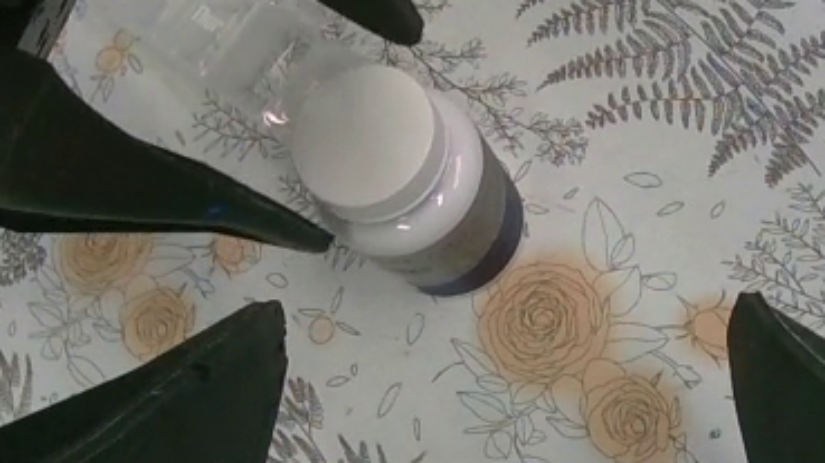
The dark blue label at [484, 256] lies roughly 119 millimeters from the fingertips.
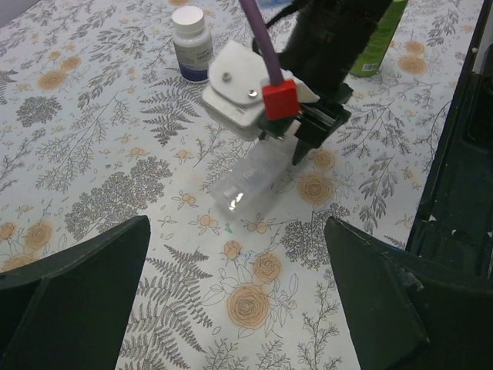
The strip at [246, 181] lies roughly 175 millimeters from the fingertips.
